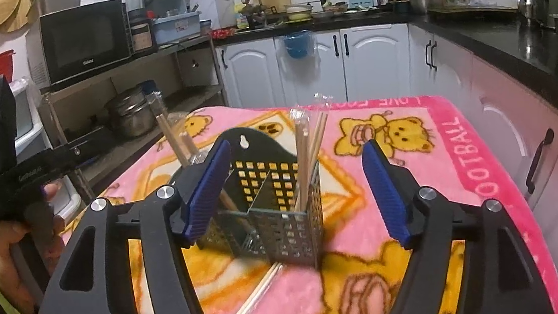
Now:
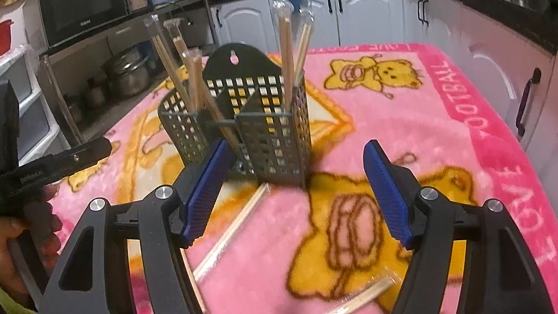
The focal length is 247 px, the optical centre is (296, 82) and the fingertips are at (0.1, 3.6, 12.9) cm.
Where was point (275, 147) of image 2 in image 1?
[287, 230]
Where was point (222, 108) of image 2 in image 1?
[232, 193]
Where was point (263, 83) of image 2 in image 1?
[275, 168]
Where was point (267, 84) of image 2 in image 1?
[279, 169]
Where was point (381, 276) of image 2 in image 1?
out of view
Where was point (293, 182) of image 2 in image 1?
[305, 263]
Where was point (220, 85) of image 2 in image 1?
[230, 167]
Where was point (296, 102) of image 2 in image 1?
[311, 199]
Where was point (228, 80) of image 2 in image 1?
[238, 163]
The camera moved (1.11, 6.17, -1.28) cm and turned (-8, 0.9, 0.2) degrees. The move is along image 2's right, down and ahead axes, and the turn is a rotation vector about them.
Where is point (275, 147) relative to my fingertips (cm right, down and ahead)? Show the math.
In image 1: (287, 230)
Lens distortion: too large to triangulate
Estimated depth ≈ 25.5 cm
Right of the camera ≈ -2.2 cm
Down from the camera ≈ 6.9 cm
Offset = (right, down, depth) − fingertips = (-2.2, 6.9, 25.5) − (0.1, 3.6, 12.9) = (-2.3, 3.3, 12.6) cm
Between the fingers? no
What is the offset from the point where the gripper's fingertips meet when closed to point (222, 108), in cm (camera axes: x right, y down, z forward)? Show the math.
In image 1: (232, 193)
Lens distortion: too large to triangulate
Estimated depth ≈ 30.2 cm
Right of the camera ≈ -9.4 cm
Down from the camera ≈ 3.4 cm
Offset = (right, down, depth) − fingertips = (-9.4, 3.4, 30.2) − (0.1, 3.6, 12.9) = (-9.5, -0.2, 17.3) cm
Between the fingers? no
